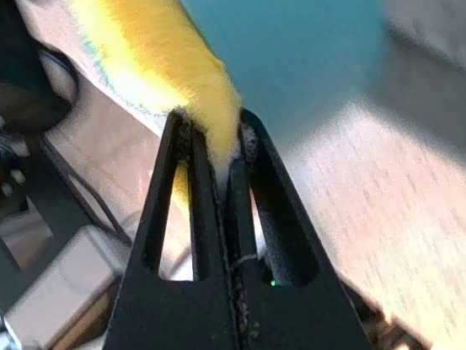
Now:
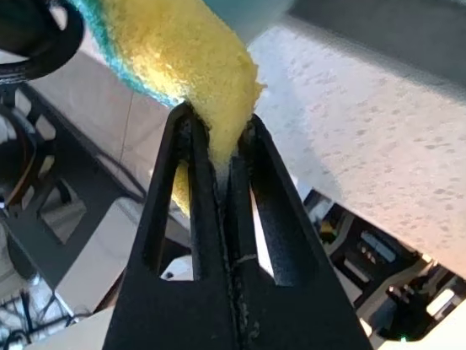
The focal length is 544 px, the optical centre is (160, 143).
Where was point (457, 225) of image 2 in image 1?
[459, 307]
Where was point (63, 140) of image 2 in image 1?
[35, 158]
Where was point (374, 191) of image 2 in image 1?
[369, 256]
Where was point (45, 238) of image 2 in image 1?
[2, 258]
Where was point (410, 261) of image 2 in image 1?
[369, 315]
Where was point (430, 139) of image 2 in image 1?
[438, 209]
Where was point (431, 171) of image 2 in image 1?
[438, 246]
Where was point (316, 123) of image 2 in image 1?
[317, 177]
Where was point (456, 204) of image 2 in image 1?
[460, 285]
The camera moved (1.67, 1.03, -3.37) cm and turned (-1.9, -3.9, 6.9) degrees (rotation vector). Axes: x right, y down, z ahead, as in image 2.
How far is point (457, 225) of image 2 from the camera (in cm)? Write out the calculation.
Same point in image 1: (459, 307)
Lens distortion: small
Corrected for the turn = (459, 307) rotated by (1.9, 3.9, -6.9) degrees = (524, 254)
Disparity in x = 524 - 457 = 67 px
Pixels from centre = 524 - 160 = 364 px
Depth = (focal length × move right - pixels from centre × move ahead) / disparity = (544 × 1.67 - 364 × (-3.37)) / 67 = (908.48 - (-1226.68)) / 67 = 2135.16 / 67 = 31.9 cm
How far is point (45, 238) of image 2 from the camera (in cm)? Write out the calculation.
Same point in image 1: (2, 258)
Lens distortion: small
Corrected for the turn = (2, 258) rotated by (1.9, 3.9, -6.9) degrees = (56, 253)
Disparity in y = 253 - 238 = 15 px
Pixels from centre = 253 - 143 = 110 px
Depth = (focal length × move down - pixels from centre × move ahead) / disparity = (544 × 1.03 - 110 × (-3.37)) / 15 = (560.32 - (-370.7)) / 15 = 931.02 / 15 = 62.1 cm
